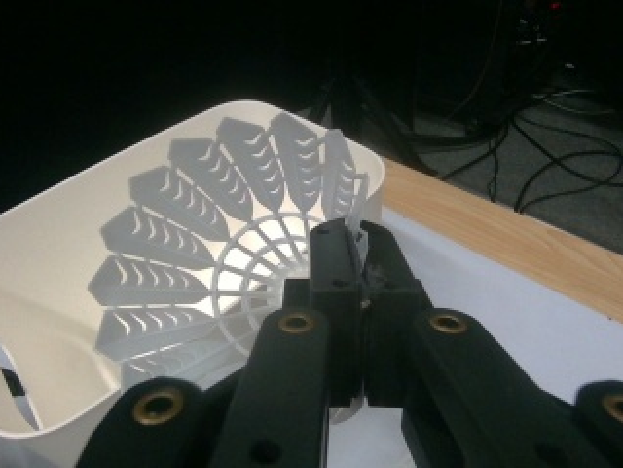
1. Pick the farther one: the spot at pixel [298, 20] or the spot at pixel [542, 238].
the spot at pixel [298, 20]
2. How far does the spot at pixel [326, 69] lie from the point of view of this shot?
4.9 ft
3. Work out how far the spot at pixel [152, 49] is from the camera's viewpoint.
3.9 ft
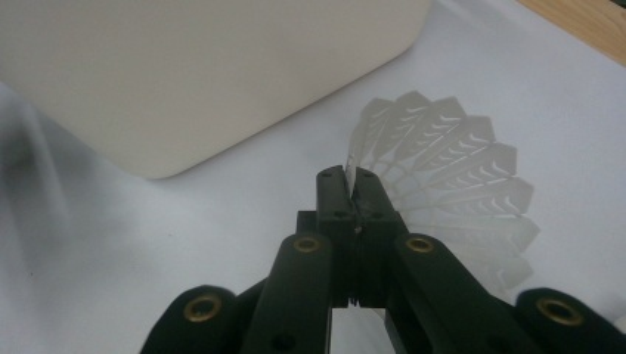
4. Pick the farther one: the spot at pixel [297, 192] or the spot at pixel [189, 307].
the spot at pixel [297, 192]
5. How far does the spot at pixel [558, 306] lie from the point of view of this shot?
0.2 ft
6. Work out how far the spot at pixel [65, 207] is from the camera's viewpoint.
0.7 ft
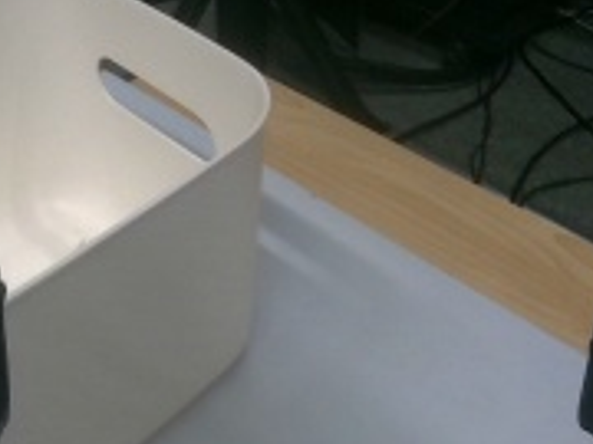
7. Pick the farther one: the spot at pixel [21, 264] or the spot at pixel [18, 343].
the spot at pixel [21, 264]
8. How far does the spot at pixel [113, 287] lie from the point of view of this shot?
0.7 ft
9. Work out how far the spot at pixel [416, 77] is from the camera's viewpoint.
5.4 ft
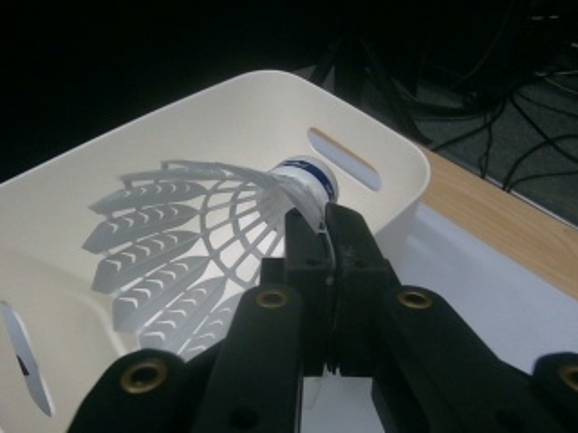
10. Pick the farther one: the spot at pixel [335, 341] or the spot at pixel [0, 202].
the spot at pixel [0, 202]
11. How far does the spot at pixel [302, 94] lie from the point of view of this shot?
1.0 ft
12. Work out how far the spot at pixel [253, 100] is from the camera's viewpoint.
1.1 ft
